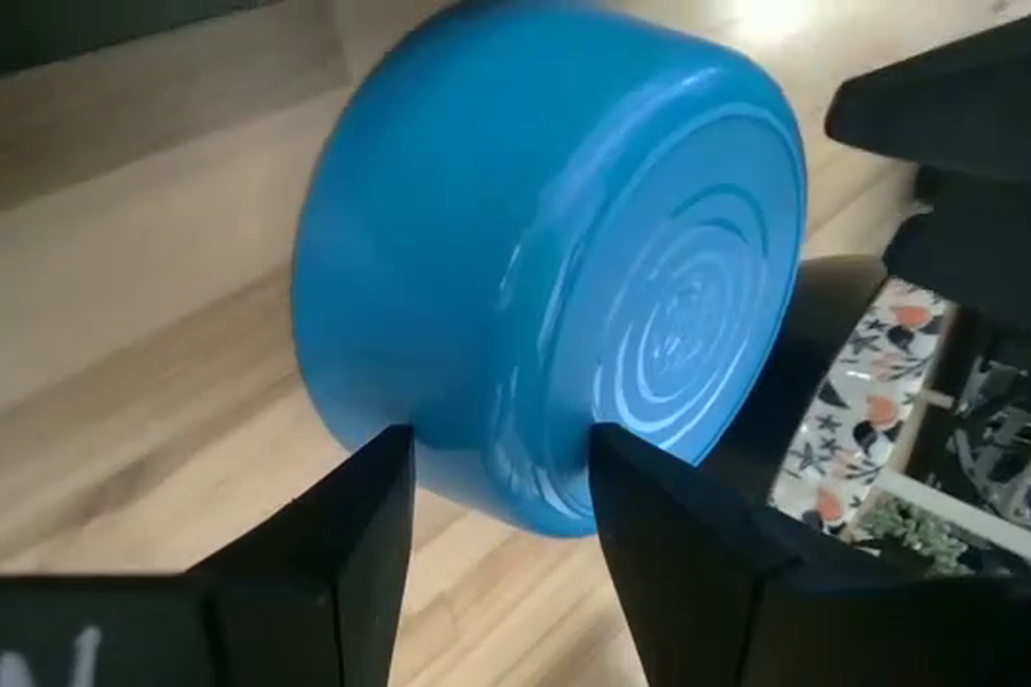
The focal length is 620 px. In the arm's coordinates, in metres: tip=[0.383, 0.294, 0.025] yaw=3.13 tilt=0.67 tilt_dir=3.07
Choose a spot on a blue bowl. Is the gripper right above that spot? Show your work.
Blue bowl: at (552, 222)
Where the gripper would land: (507, 457)
Error right in the picture ≈ 0.000 m
Error up in the picture ≈ 0.043 m
Picture right, in the arm's axes = (cos(yaw), sin(yaw)) = (cos(3.13), sin(3.13)) = (-1.000, 0.012)
Picture up, in the arm's axes = (-sin(yaw), cos(yaw)) = (-0.012, -1.000)
Move = error right * picture right + error up * picture up = 0.000 * (-1.000, 0.012) + 0.043 * (-0.012, -1.000) = (-0.001, -0.043) m
Goal = tip + move = (0.383, 0.294) + (-0.001, -0.043) = (0.382, 0.251) m
Distance to move = sqrt((-0.001)^2 + (-0.043)^2) = 0.043 m
Lined up (within 0.02 m)? 0.043 >= 0.02, so no
